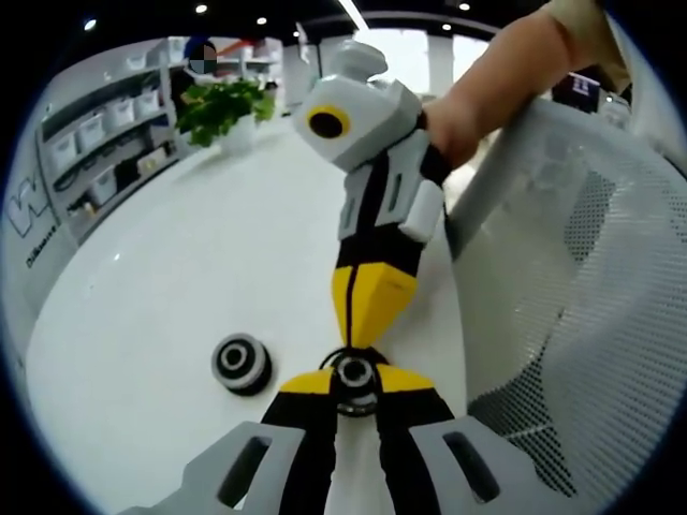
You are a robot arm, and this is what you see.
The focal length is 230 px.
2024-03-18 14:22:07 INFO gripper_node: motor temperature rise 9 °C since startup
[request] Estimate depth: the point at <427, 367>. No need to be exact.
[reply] 14 cm
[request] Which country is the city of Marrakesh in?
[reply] Morocco
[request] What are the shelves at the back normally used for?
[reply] Storing things
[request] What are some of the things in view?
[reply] Grippers, round metal parts, a plant, a mesh basket, shelves and a table
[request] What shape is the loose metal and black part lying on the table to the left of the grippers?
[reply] It is round, with a ring-like pattern on its top.
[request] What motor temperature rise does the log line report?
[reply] 9 °C
